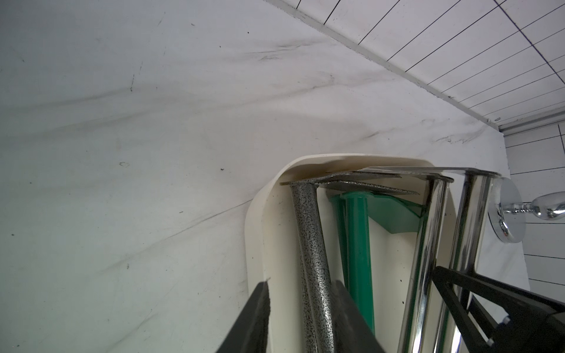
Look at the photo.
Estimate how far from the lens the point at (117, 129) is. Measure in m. Maybe 0.169m.
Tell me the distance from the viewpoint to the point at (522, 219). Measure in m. 0.484m or so.
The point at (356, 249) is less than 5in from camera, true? No.
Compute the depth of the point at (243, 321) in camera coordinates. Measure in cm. 6.8cm.
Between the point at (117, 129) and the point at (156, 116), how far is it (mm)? Looks like 31mm.
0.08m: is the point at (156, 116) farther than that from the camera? Yes.
